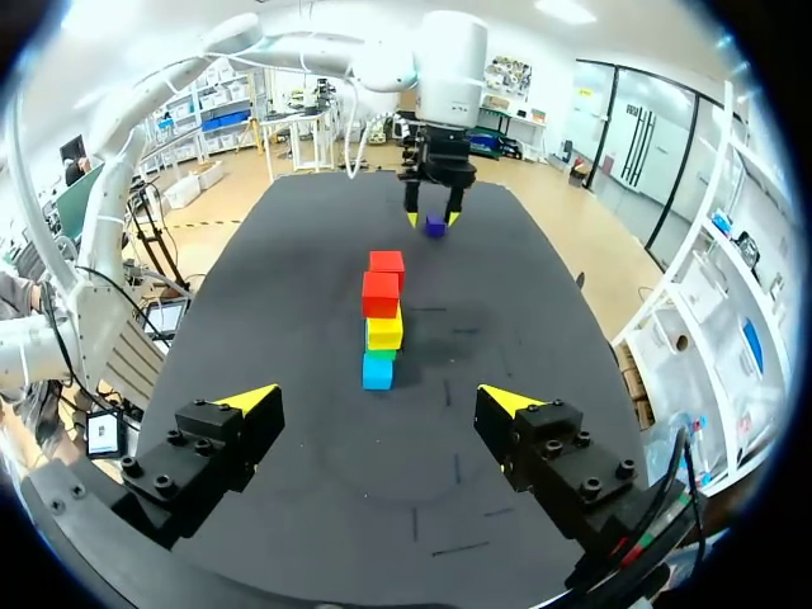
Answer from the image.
- If a sensor reports each object's distance from the lens in meters, which reading would be lower, the yellow cube seen at column 385, row 333 or the small purple plastic cube seen at column 435, row 227?
- The yellow cube.
- Suppose we store range-from-camera for the red cube seen at column 378, row 292 and the small purple plastic cube seen at column 435, row 227. Which gets the maximum of the two ranges, the red cube seen at column 378, row 292 or the small purple plastic cube seen at column 435, row 227?
- The small purple plastic cube.
